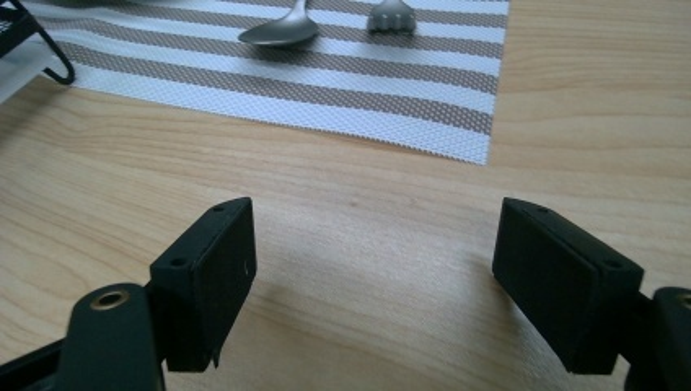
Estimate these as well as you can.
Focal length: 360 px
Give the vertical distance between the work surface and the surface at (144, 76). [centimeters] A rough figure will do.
0 cm
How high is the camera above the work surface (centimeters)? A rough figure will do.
11 cm
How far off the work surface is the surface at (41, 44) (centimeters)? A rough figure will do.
2 cm
